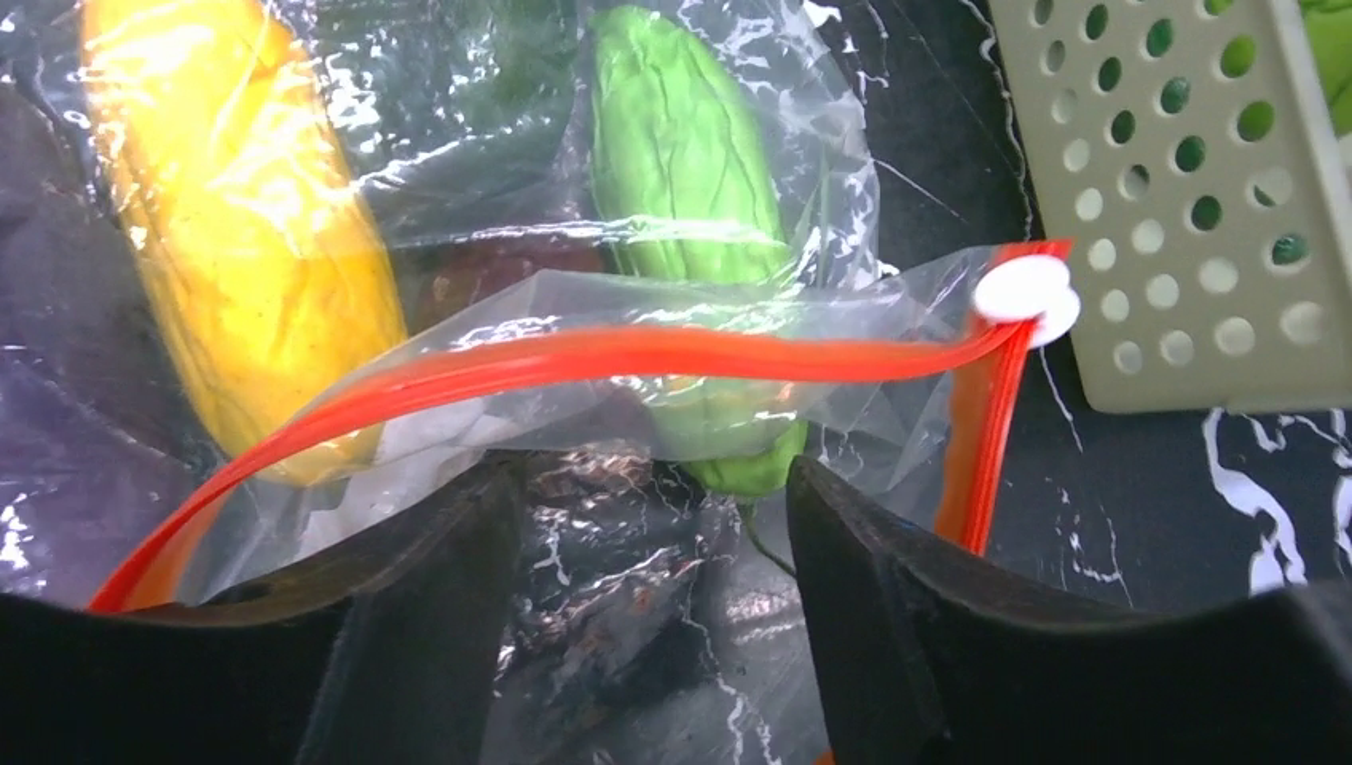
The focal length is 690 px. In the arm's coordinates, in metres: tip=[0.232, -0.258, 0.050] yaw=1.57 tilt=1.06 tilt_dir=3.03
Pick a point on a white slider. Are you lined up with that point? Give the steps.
White slider: at (1025, 290)
Going straight down, the gripper lands at: (630, 478)
Error right in the picture ~ 0.056 m
Error up in the picture ~ 0.028 m
Picture right, in the arm's axes = (cos(yaw), sin(yaw)) = (cos(1.57), sin(1.57)) = (0.001, 1.000)
Picture up, in the arm's axes = (-sin(yaw), cos(yaw)) = (-1.000, 0.001)
Move = error right * picture right + error up * picture up = 0.056 * (0.001, 1.000) + 0.028 * (-1.000, 0.001) = (-0.028, 0.056) m
Goal = tip + move = (0.232, -0.258) + (-0.028, 0.056) = (0.204, -0.202) m
Length of the move = sqrt((-0.028)**2 + 0.056**2) = 0.063 m
Lined up (within 0.02 m)? 0.063 >= 0.02, so no
